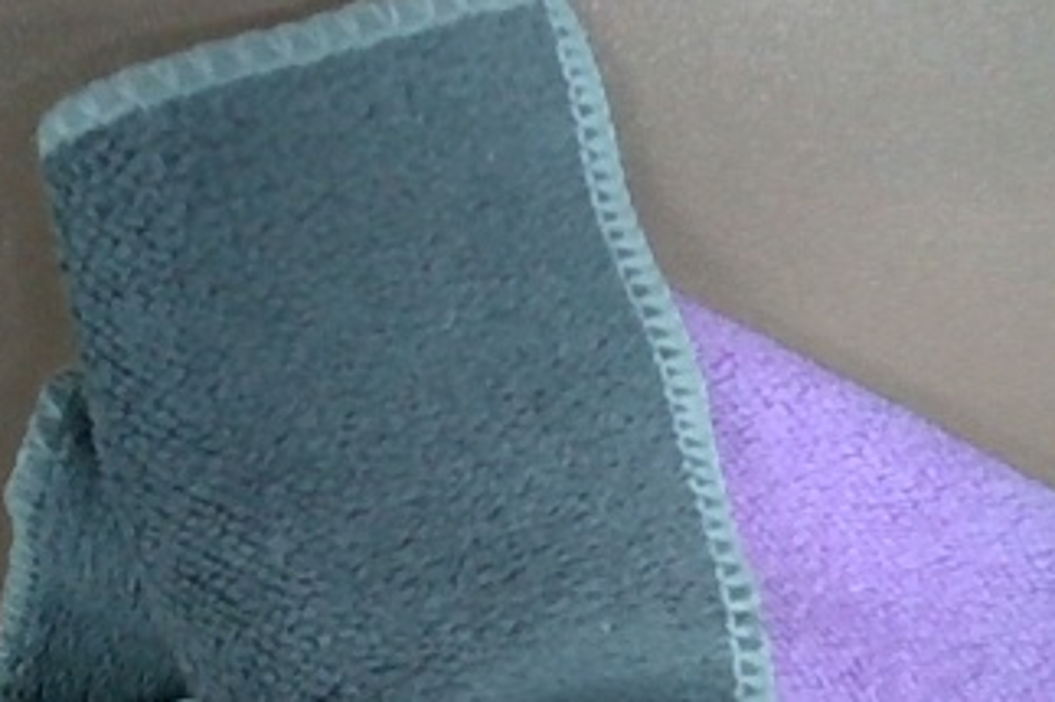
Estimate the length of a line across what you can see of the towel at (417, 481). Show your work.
Actual size ≈ 8.7 cm
Edge pixels: (27, 436), (731, 518)
Apparent size = √((731 - 27)² + (518 - 436)²) = 709 px
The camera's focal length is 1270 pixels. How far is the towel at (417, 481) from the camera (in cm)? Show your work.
Distance from the camera = focal length · actual size / apparent size = 1270 · 8.7 / 709 = 15.6 cm
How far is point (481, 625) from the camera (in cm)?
14.3
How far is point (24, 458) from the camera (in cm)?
16.0
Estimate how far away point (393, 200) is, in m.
0.144
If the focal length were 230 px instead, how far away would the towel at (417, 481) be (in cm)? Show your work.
Distance from the camera = focal length · actual size / apparent size = 230 · 8.7 / 709 = 2.8 cm
